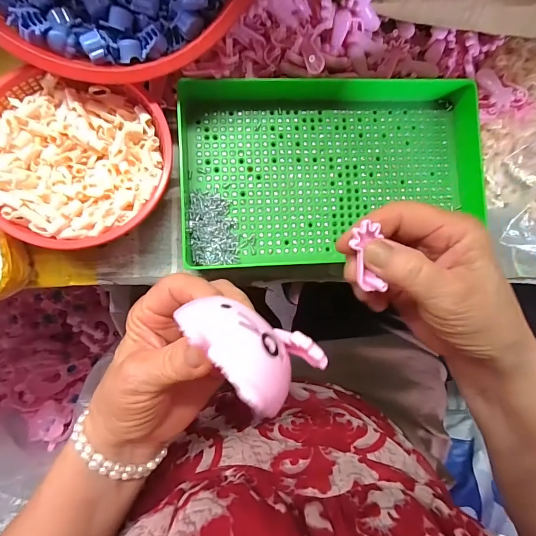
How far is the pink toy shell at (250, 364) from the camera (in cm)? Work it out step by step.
Edge pixels: (181, 306), (280, 410)
Actual size: about 5.6 cm
Size in the image = sqrt((280 - 181)^2 + (410 - 306)^2) = 144 px
Focal length: about 350 px
Distance from the camera = focal length * actual size / size in the image = 350 * 5.6 / 144 = 13.6 cm
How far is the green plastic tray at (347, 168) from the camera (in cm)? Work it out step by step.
Edge pixels: (179, 174), (482, 164)
Actual size: about 25.1 cm
Size in the image = sqrt((482 - 179)^2 + (174 - 164)^2) = 303 px
Distance from the camera = focal length * actual size / size in the image = 350 * 25.1 / 303 = 29.0 cm
